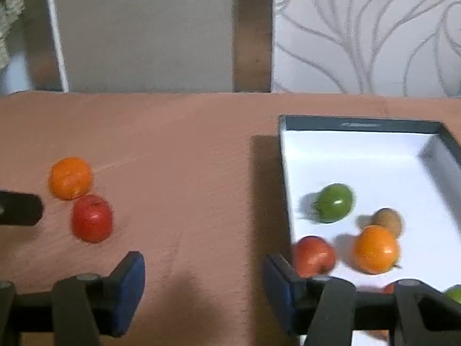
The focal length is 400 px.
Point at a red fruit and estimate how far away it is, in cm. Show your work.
Position in the image: (90, 212)
Edges: (92, 195), (92, 243)
Size in pixels = 243 - 195 = 48 px
Physical size ≈ 3.6 cm
Distance from the camera = focal length · physical size / size in pixels = 400 · 3.6 / 48 = 30.0 cm
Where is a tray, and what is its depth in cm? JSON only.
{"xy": [460, 236], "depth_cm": 27.6}
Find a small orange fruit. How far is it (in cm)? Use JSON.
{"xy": [69, 180], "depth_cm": 33.1}
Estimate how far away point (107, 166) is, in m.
0.386
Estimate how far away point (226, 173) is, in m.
0.368
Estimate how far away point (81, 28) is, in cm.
57.2
